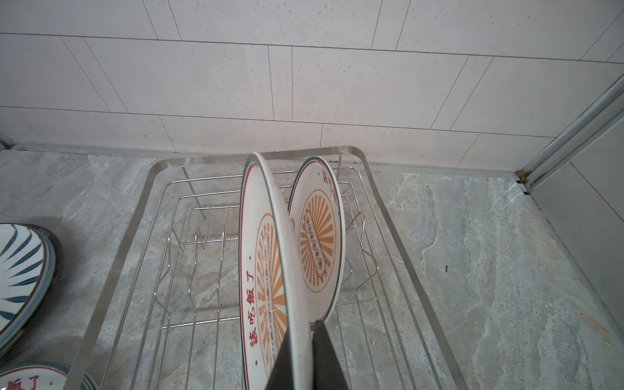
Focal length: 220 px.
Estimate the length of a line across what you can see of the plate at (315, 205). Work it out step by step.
True span: about 15.9 cm
Edge pixels: (307, 159), (333, 308)
Apparent span = sqrt((333 - 307)^2 + (308 - 159)^2) = 151 px
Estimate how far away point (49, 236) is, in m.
0.333
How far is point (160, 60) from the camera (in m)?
0.367
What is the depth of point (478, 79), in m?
0.358
